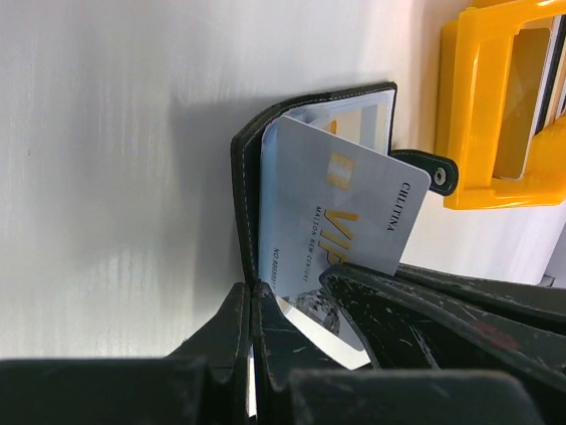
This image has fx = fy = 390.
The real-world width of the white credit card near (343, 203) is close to 1.9 inches.
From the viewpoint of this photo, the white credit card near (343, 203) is 5.0 inches away.
